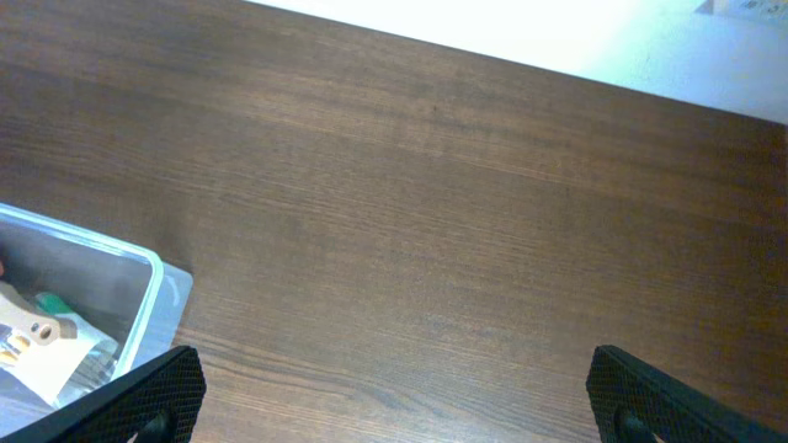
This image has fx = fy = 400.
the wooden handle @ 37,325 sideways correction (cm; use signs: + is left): 30.3
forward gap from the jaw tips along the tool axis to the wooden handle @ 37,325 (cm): 19.7
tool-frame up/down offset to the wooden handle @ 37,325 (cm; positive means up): -15.1
